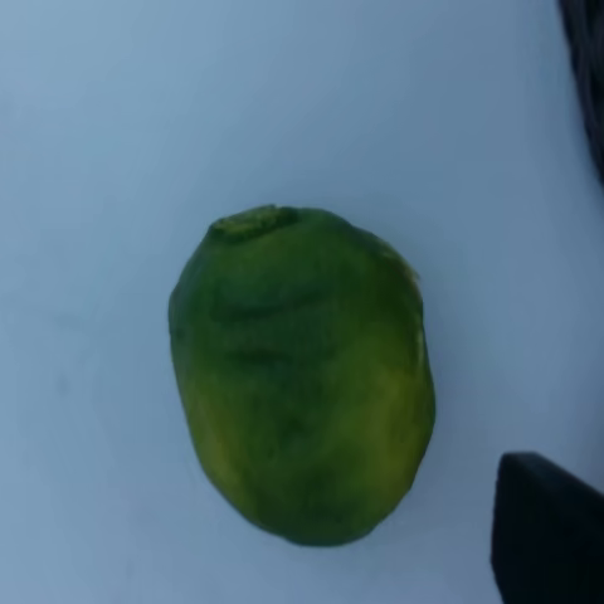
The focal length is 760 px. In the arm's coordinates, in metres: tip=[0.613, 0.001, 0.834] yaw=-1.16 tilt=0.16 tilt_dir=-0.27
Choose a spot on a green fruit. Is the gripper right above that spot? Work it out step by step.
Green fruit: pixel (301, 378)
Spot straight below the gripper: (185, 339)
Offset right in the image ≈ 0.029 m
Offset up in the image ≈ -0.007 m
Image right, in the arm's axes = (cos(yaw), sin(yaw)) = (cos(-1.16), sin(-1.16)) = (0.399, -0.917)
Image up, in the arm's axes = (-sin(yaw), cos(yaw)) = (0.917, 0.399)
Move = offset right * image right + offset up * image up = 0.029 * (0.399, -0.917) + (-0.007) * (0.917, 0.399) = (0.005, -0.029) m
Goal = tip + move = (0.613, 0.001) + (0.005, -0.029) = (0.618, -0.028) m
Length of the move = sqrt(0.005^2 + (-0.029)^2) = 0.029 m
Lined up (within 0.02 m)? 0.029 >= 0.02, so no
